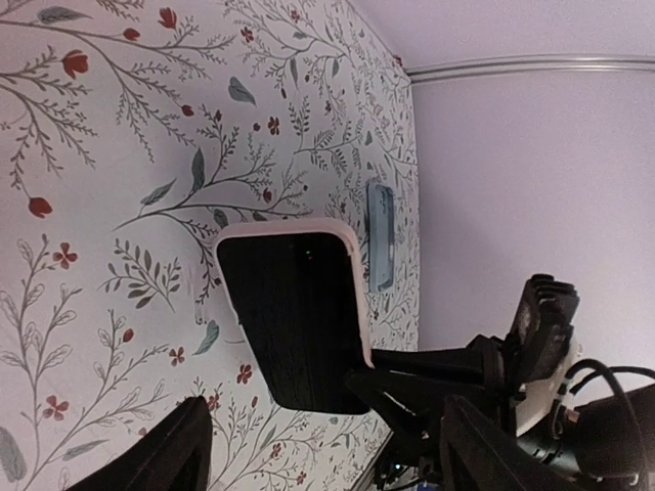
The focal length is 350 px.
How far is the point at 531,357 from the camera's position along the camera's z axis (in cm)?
13.8

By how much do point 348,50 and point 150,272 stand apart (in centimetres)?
37.5

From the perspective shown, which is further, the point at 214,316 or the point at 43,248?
the point at 214,316

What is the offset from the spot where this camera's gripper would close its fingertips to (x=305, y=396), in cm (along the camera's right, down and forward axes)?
(-1.3, 5.2, 12.4)

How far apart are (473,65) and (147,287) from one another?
0.76 m

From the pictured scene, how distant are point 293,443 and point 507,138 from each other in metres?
0.69

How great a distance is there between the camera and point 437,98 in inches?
28.35

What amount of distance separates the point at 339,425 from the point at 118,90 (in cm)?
40.7

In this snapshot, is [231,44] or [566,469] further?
[231,44]

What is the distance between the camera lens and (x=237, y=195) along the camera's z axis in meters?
0.24

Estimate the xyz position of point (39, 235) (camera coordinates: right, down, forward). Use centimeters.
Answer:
(-12.9, -0.2, 12.2)

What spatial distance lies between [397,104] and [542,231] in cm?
39.6

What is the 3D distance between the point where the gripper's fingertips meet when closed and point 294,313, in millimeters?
90

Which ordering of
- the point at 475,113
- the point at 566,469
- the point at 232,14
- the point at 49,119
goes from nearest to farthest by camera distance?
the point at 49,119 → the point at 566,469 → the point at 232,14 → the point at 475,113

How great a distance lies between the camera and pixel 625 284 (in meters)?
0.54

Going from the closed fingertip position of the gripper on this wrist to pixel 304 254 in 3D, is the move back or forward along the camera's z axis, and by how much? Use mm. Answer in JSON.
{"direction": "forward", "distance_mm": 67}

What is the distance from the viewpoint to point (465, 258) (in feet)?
2.33

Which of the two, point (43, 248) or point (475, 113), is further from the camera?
point (475, 113)

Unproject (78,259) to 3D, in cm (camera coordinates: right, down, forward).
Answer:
(-12.0, 0.9, 14.0)

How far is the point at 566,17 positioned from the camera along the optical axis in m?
0.41

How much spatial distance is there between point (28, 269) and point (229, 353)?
0.15 metres

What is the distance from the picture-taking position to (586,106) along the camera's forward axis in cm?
56.0

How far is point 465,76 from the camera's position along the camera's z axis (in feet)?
2.23

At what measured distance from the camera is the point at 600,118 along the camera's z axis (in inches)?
21.58

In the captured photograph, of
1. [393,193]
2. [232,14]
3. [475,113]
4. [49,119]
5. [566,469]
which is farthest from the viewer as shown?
[475,113]

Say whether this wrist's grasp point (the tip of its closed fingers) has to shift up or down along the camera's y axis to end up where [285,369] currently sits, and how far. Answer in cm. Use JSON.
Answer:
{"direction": "down", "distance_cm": 2.9}

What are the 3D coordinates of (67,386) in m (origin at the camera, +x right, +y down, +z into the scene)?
(-0.126, 0.071, 0.128)
